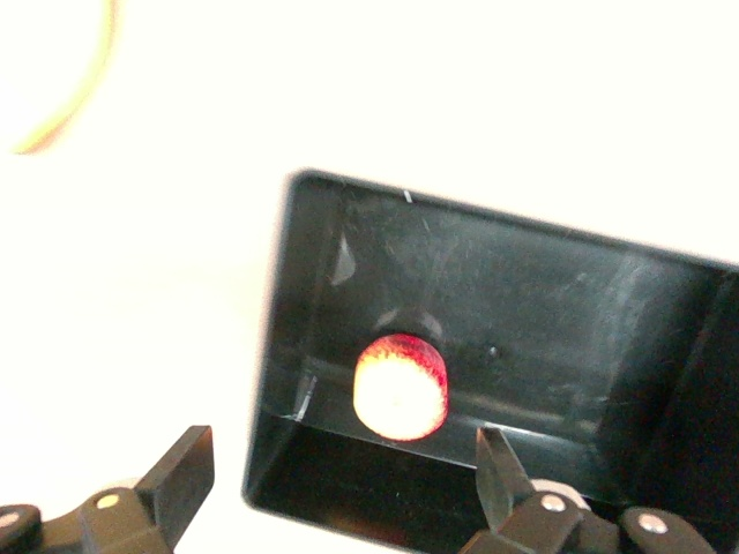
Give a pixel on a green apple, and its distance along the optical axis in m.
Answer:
I can't answer that: there isn't a green apple in the photo.
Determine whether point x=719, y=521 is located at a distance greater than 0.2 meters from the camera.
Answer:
Yes
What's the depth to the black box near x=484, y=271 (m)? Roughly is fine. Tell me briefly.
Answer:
Estimated at 0.34 meters.
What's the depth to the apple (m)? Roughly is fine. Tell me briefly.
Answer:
It's roughly 0.31 meters from the lens.
